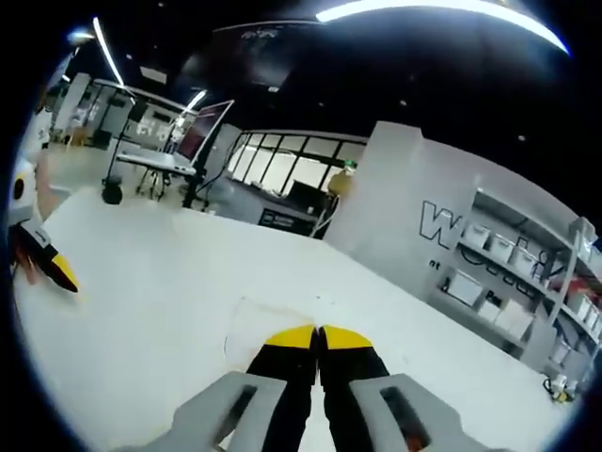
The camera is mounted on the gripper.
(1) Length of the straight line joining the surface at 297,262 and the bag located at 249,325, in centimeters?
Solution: 35.6 cm
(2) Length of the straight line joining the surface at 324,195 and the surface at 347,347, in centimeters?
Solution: 278.7 cm
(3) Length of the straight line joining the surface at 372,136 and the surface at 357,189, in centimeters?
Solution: 92.3 cm
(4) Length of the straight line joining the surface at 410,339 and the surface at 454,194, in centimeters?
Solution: 247.9 cm
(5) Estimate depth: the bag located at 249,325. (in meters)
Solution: 0.245 m
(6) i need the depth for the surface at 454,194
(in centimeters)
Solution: 209.1 cm
